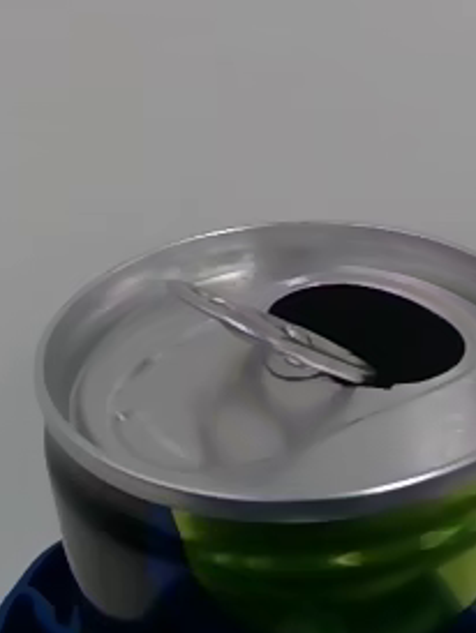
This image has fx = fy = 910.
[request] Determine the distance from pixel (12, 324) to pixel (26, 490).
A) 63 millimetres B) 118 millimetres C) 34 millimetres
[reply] A
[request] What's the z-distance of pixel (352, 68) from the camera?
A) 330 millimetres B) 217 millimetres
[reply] A
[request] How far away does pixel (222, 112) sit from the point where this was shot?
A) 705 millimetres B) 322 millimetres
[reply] B
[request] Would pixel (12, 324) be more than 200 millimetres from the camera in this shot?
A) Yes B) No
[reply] A
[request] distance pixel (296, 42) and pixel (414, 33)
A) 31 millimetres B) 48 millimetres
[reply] B
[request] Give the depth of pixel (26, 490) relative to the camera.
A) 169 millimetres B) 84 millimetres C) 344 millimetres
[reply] C
